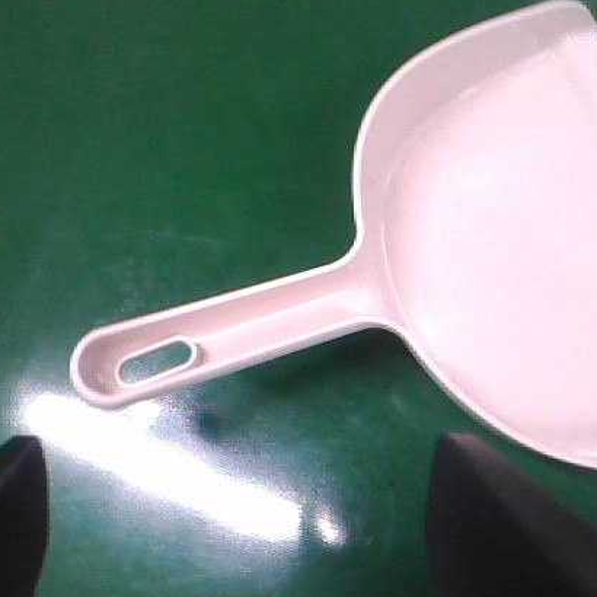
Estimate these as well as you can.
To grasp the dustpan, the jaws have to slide right.
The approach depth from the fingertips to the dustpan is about 9.1 in.
